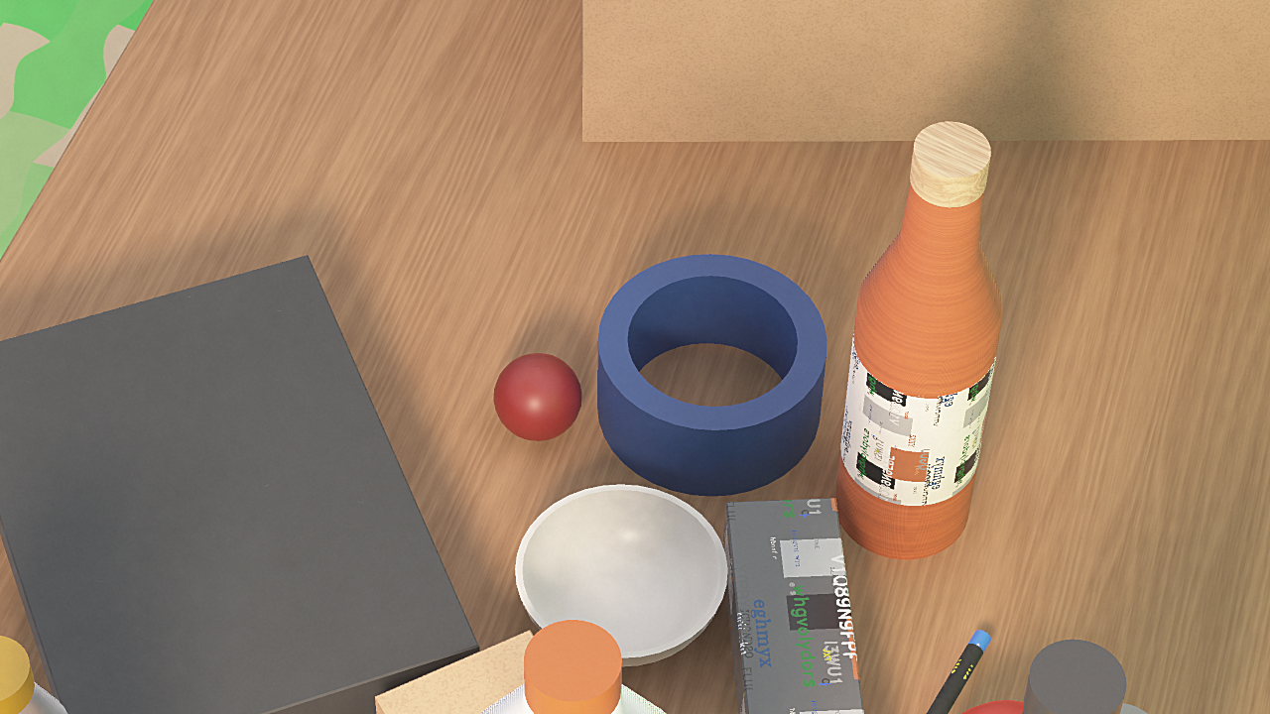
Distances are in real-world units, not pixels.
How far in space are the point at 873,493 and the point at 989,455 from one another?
0.089m

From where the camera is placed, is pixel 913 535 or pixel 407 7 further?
pixel 407 7

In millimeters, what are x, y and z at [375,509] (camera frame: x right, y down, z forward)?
(-111, 65, 1282)

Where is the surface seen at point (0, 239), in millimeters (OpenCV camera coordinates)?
(-560, -104, 2653)

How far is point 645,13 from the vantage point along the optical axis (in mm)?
1417

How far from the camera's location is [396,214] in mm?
1451

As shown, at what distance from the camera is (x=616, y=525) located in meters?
1.318

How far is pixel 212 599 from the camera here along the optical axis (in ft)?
4.105

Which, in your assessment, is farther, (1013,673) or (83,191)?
(83,191)

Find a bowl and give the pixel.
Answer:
(624, 568)

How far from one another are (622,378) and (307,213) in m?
0.212

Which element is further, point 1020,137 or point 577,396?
point 1020,137

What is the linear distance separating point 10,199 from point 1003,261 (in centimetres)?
144.8

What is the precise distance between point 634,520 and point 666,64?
0.247 metres

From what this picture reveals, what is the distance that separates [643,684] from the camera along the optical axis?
1.282 m

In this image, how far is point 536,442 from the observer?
136.4cm

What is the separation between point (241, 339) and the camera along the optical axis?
134.1 centimetres

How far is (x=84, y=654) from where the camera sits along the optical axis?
123.3 cm
